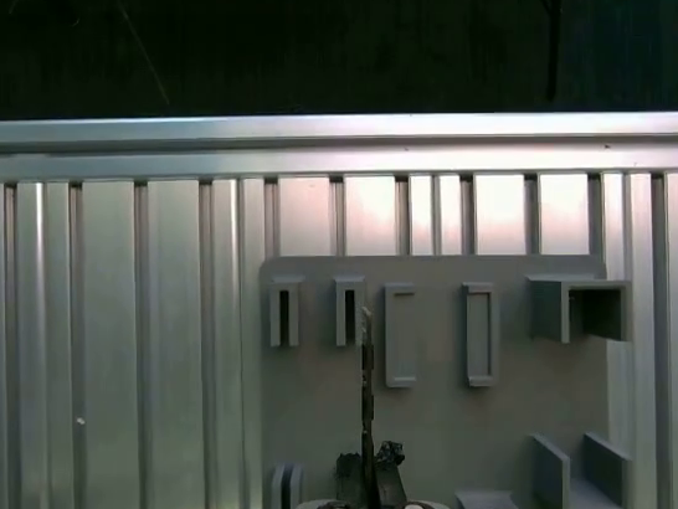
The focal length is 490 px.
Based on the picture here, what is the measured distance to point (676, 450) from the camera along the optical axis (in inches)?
11.71

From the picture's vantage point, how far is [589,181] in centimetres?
30.7

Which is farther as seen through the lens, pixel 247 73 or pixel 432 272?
pixel 247 73

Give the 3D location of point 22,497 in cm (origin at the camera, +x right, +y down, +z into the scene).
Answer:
(-19.2, 14.7, 28.9)

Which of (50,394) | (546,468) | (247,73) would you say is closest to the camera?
(546,468)

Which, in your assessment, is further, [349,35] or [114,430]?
[349,35]

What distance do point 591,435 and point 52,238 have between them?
13.50 inches

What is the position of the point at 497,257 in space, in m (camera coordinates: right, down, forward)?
(0.094, 0.002, 0.295)

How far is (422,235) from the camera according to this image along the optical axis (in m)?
0.30

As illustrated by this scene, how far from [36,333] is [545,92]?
3.802 ft

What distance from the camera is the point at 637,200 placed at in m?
0.30

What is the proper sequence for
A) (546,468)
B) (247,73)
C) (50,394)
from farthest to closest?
(247,73)
(50,394)
(546,468)

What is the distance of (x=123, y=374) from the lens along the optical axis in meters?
0.29

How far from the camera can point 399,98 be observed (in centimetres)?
113.2

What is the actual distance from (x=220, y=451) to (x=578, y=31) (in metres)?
1.25

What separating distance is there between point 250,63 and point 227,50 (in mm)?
60

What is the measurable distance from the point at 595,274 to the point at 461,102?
3.025 ft

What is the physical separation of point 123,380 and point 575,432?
0.27 metres

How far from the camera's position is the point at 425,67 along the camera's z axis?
1138 millimetres

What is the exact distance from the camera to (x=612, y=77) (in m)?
1.16

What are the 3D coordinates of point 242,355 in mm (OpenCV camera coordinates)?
(-58, 61, 294)

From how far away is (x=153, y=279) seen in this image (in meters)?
0.29
